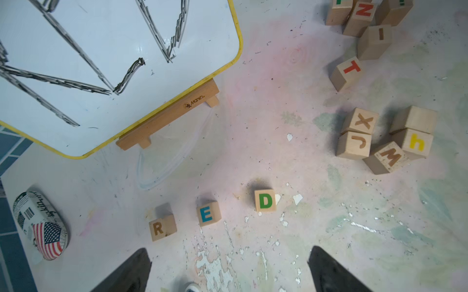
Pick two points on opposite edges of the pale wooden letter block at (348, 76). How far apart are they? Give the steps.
True size ≈ 3.4 cm
Opposite edges: (341, 63), (352, 84)
Size in pixels = √((352 - 341)² + (84 - 63)²) = 24 px
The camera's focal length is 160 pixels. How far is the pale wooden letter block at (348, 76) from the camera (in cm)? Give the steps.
Depth = focal length · true size / size in pixels = 160 · 3.4 / 24 = 22.7 cm
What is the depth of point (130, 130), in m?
0.276
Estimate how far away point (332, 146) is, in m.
0.255
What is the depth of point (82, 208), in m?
0.336
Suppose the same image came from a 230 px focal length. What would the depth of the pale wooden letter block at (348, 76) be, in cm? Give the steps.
Depth = focal length · true size / size in pixels = 230 · 3.4 / 24 = 32.6 cm
